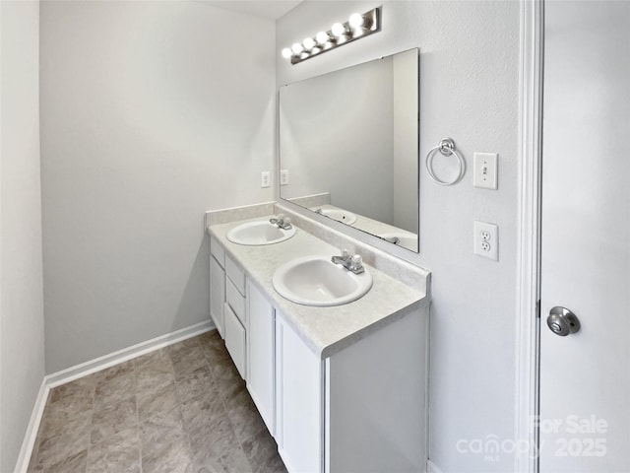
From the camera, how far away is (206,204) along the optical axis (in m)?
2.36

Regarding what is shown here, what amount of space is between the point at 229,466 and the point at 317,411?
2.31 ft

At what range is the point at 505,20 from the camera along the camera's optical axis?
1006 millimetres

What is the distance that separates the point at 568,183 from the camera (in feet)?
2.98

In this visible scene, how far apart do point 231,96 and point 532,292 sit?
2.13 metres

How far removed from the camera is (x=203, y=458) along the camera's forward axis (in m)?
1.52

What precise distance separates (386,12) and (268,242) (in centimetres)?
127

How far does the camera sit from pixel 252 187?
2.53 m

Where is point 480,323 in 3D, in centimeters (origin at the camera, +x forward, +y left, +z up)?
(118, -58, -31)

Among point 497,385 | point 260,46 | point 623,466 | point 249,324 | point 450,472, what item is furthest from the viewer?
point 260,46

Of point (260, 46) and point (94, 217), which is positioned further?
point (260, 46)

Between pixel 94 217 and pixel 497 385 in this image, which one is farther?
pixel 94 217

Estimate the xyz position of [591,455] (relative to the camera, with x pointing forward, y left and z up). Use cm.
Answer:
(95, -78, -62)

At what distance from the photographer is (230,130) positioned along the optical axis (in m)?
2.37

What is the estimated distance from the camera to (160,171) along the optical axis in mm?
2164

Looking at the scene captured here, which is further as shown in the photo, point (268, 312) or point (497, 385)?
point (268, 312)

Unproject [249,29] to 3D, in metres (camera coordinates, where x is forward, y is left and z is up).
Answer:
(2.32, 0.45, 1.43)

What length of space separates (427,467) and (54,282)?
216cm

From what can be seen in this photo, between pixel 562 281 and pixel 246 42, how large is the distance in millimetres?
2322

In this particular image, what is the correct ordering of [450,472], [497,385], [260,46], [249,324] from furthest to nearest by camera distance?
[260,46], [249,324], [450,472], [497,385]

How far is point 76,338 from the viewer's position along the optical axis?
2035mm

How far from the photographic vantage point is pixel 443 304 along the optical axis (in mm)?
1312

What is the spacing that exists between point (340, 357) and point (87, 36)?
2.11 metres
